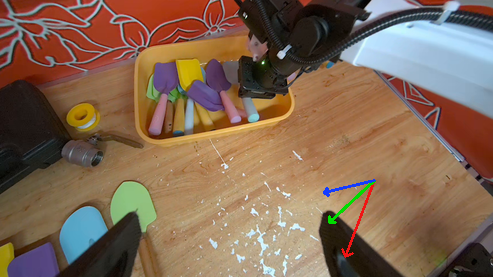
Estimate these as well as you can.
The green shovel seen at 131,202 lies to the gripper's left.
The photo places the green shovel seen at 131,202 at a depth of 388 mm.
